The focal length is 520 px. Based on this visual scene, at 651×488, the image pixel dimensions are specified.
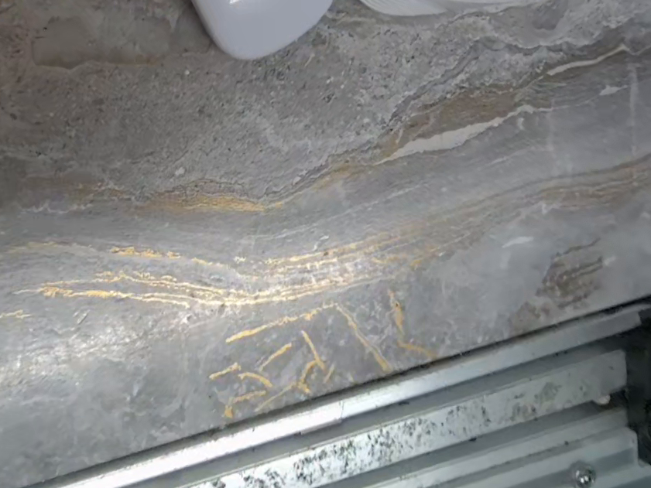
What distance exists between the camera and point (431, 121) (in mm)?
247

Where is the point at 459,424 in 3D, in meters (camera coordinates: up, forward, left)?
(-0.084, 0.284, -0.061)

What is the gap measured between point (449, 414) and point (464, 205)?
9.6 cm

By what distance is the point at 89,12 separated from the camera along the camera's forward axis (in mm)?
184

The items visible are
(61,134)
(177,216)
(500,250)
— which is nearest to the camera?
(61,134)

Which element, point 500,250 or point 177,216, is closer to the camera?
point 177,216

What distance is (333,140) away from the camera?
0.23 m

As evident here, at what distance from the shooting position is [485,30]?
0.815ft

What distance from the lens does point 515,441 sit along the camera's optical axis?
0.30 m

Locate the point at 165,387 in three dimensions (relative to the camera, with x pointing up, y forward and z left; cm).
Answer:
(-6.0, 22.2, 7.1)

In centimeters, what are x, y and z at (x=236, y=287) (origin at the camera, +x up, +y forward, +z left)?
(-1.7, 22.6, 4.0)

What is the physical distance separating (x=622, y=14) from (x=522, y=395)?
16.5 centimetres

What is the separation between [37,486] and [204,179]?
0.15m

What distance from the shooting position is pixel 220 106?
21.0 centimetres

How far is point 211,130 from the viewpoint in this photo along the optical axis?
0.689 ft

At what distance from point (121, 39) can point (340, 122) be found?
0.311 ft

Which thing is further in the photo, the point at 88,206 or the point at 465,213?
the point at 465,213

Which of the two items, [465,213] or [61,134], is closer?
[61,134]

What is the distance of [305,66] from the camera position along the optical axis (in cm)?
22.1

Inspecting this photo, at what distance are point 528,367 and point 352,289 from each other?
0.10 metres

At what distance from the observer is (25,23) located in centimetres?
17.5

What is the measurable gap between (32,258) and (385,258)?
155 millimetres

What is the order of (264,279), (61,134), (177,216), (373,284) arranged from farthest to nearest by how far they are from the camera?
(373,284)
(264,279)
(177,216)
(61,134)
